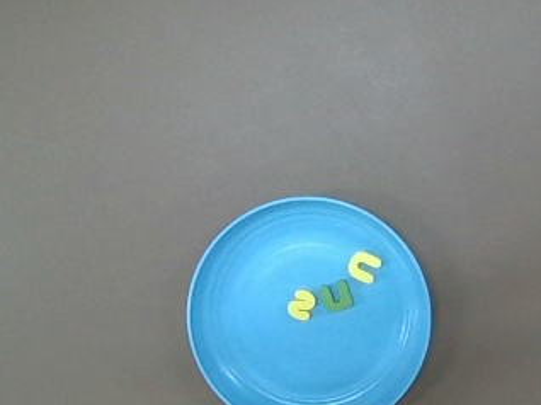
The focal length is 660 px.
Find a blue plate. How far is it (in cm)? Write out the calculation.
Pixel: (308, 313)
Endpoints: (187, 317), (431, 317)
Apparent size = 431 − 187 = 244 px
Physical size ≈ 19.9 cm
Distance from the camera = focal length × physical size / apparent size = 660 × 19.9 / 244 = 53.8 cm
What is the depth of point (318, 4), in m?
0.529
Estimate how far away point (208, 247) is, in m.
0.524
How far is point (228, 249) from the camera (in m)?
0.540
